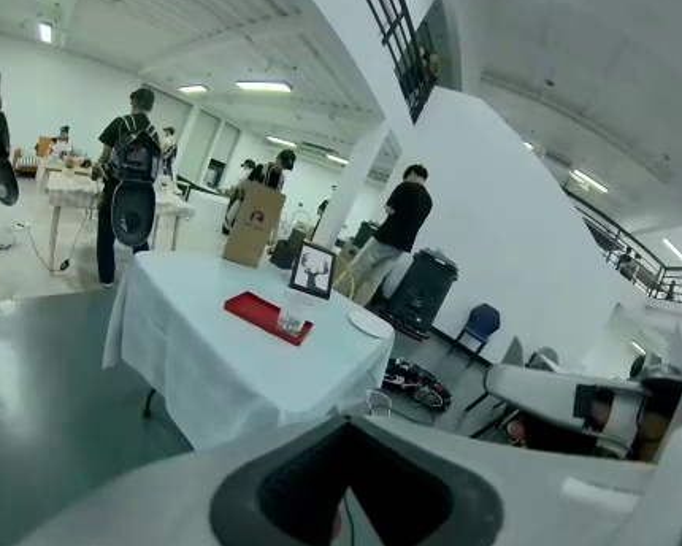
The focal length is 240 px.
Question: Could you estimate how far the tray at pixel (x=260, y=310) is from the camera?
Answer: 554 millimetres

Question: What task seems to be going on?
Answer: A gripper seems to be working around a table set with a few objects.

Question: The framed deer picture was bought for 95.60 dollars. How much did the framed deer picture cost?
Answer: 95.60 dollars

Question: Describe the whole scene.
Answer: A table with a white cloth stands in a large, bright indoor space, holding a red tray, a clear cup, a framed deer picture and a brown board or box. Several people in dark tops stand around other tables and equipment behind it. There are white walls, ceiling lights and an upper level with dark railings.

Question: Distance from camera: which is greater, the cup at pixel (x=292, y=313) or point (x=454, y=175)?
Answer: point (x=454, y=175)

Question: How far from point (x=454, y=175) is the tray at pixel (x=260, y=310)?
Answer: 3535 millimetres

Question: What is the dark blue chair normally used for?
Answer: Sitting on

